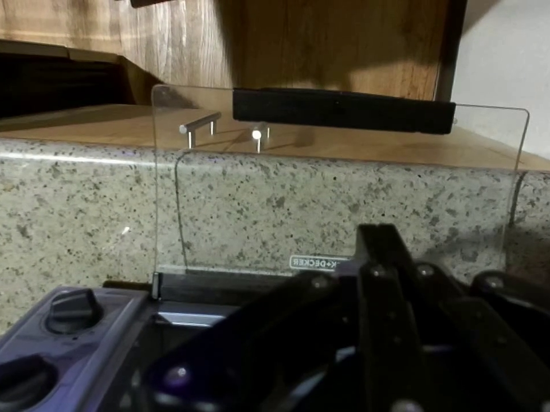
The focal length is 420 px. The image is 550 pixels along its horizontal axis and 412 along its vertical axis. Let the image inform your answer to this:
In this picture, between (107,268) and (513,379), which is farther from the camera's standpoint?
(107,268)

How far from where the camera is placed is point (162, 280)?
0.37 m

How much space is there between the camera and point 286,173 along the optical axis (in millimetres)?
353

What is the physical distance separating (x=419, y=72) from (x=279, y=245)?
3.133 feet

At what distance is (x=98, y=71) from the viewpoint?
1.08 metres

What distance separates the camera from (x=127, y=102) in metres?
1.21

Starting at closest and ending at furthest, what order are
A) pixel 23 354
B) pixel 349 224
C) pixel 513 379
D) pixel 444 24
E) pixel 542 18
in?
pixel 513 379 → pixel 23 354 → pixel 349 224 → pixel 542 18 → pixel 444 24

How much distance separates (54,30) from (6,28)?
0.431 ft

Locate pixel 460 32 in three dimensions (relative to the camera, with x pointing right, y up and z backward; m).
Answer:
(0.462, 0.432, -1.024)

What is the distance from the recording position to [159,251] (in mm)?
382

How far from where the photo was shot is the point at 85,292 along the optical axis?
0.30 m

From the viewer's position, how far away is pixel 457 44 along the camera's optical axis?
1.04m

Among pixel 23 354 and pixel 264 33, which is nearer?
pixel 23 354

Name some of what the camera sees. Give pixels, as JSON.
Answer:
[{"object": "clear door", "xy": [324, 199]}]

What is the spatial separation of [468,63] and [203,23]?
0.69 m

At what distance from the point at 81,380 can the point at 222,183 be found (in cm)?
17.4

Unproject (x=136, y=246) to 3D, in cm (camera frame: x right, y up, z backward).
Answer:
(-12.4, -3.6, -38.4)

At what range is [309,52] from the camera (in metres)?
1.15
